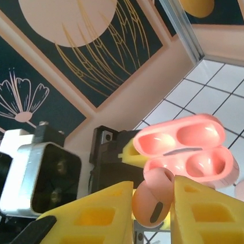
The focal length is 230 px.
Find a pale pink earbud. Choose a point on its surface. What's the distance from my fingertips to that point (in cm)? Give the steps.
Where the fingertips would meet: at (152, 191), depth ≈ 9.3 cm
Pale pink earbud: at (153, 198), depth ≈ 8.2 cm
Ahead = object depth − fingertip depth = 8.2 − 9.3 = -1.1 cm
Right of the fingertips ≈ 0.0 cm
Down from the fingertips ≈ -0.1 cm
Total distance = √(ahead² + right² + down²) = √((-1.1)² + 0.0² + (-0.1)²) = 1.1 cm
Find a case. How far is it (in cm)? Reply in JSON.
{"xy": [188, 151], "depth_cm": 14.5}
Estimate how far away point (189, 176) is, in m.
0.142
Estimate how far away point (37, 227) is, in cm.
5.8
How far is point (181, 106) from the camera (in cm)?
68.8
